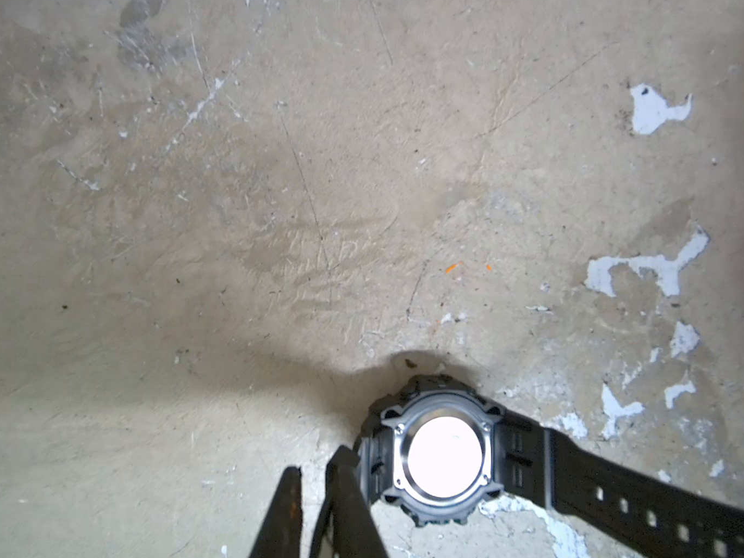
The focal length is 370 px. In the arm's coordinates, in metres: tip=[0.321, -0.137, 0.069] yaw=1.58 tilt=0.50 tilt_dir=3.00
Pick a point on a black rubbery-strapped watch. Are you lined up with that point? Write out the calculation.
Black rubbery-strapped watch: at (645, 520)
Going straight down, the gripper lands at: (309, 414)
Error right in the picture ≈ 0.091 m
Error up in the picture ≈ -0.012 m
Picture right, in the arm's axes = (cos(yaw), sin(yaw)) = (cos(1.58), sin(1.58)) = (-0.009, 1.000)
Picture up, in the arm's axes = (-sin(yaw), cos(yaw)) = (-1.000, -0.009)
Move = error right × picture right + error up × picture up = 0.091 × (-0.009, 1.000) + (-0.012) × (-1.000, -0.009) = (0.011, 0.091) m
New position = tip + move = (0.321, -0.137) + (0.011, 0.091) = (0.332, -0.046) m
Distance to move = √(0.011² + 0.091²) = 0.092 m
Lined up (within 0.02 m)? 0.092 ≥ 0.02, so no
